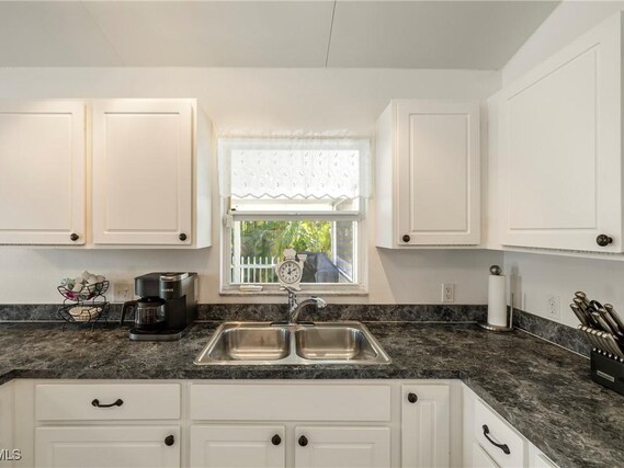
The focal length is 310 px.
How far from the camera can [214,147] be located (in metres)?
1.90

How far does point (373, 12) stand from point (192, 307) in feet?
6.14

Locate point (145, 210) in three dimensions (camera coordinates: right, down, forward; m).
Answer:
(-0.87, -0.12, 1.54)

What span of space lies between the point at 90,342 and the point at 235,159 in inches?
50.2

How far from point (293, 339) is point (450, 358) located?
77cm

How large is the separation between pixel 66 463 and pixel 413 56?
2659 mm

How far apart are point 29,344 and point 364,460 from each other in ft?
5.46

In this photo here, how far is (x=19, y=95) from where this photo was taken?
1.83 meters

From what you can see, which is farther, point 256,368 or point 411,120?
point 411,120

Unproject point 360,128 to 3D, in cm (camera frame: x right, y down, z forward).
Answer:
(30, -67, 198)

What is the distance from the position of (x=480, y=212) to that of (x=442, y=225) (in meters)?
0.22

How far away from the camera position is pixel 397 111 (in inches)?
64.5

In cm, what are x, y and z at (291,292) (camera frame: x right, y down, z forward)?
(-13, 35, 182)

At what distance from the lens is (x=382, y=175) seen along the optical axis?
183 cm

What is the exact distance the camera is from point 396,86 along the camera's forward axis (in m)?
1.99

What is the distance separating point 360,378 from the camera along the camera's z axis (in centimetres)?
128

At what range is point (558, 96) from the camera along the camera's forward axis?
123 cm

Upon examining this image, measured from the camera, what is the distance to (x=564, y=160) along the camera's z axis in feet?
3.98

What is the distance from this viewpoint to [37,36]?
1.63 m

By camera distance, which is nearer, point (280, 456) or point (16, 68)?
point (280, 456)

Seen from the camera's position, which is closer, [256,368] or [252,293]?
[256,368]
